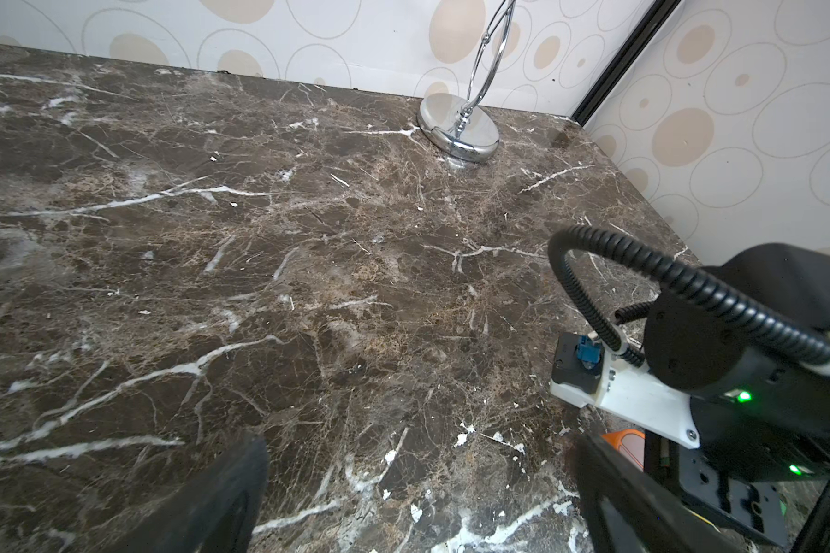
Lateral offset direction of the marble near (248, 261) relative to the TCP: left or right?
left

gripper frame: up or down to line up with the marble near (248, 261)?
down

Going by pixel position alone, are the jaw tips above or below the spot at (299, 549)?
above

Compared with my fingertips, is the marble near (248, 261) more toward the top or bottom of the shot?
top

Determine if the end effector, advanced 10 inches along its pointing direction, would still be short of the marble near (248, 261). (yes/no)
no

